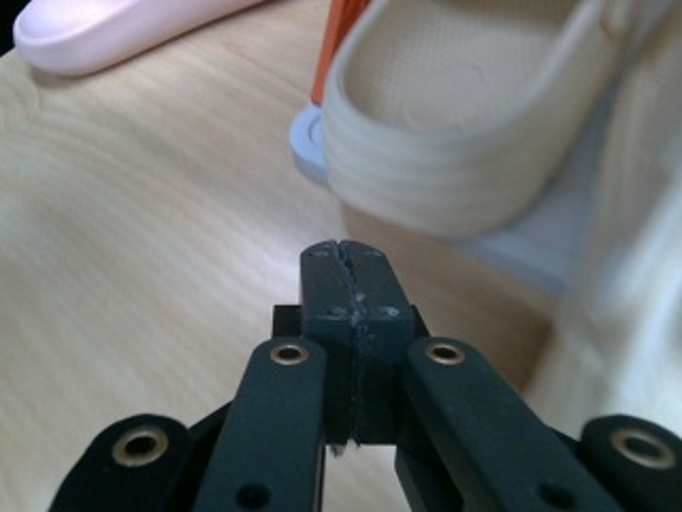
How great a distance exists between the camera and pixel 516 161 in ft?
0.489

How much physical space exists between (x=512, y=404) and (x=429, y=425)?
1.2 centimetres

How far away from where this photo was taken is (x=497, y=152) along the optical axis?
144 millimetres

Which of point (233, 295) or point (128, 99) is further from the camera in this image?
point (128, 99)

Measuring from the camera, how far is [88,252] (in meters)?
0.216

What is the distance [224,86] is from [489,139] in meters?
0.182

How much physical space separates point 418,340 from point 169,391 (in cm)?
13.0

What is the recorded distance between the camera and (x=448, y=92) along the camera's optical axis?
17.2cm

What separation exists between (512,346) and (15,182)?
0.890 ft

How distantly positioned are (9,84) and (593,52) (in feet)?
1.160

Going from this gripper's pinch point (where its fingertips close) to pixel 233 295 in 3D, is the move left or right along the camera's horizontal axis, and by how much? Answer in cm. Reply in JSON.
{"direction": "left", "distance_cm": 4.5}

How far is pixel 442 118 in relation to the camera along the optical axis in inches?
6.51

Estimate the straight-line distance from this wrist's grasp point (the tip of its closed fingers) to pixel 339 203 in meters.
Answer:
0.103

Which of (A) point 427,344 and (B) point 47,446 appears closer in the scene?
(A) point 427,344

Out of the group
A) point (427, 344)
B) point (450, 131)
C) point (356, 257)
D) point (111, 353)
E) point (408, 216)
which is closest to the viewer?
point (427, 344)

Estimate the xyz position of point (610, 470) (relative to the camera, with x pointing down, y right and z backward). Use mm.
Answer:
(25, 31, -56)

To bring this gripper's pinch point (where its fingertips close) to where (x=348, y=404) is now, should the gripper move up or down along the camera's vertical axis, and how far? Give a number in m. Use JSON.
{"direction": "down", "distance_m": 0.019}

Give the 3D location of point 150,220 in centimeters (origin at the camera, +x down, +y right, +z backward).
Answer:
(-1.7, -9.4, -22.1)

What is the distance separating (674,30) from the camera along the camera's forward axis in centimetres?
15.0

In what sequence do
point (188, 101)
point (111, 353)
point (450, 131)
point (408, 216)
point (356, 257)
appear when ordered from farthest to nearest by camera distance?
1. point (188, 101)
2. point (111, 353)
3. point (408, 216)
4. point (450, 131)
5. point (356, 257)

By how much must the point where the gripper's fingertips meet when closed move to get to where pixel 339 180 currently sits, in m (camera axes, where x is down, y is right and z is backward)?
(-0.035, 0.000, -0.060)

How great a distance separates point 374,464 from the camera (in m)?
0.153

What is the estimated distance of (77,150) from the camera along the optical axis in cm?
25.8

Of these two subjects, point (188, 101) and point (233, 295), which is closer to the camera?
point (233, 295)

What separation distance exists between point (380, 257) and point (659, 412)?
11.0 centimetres

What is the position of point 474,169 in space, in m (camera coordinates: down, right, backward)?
(-0.027, 0.041, -0.146)

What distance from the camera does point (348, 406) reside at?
8.1 cm
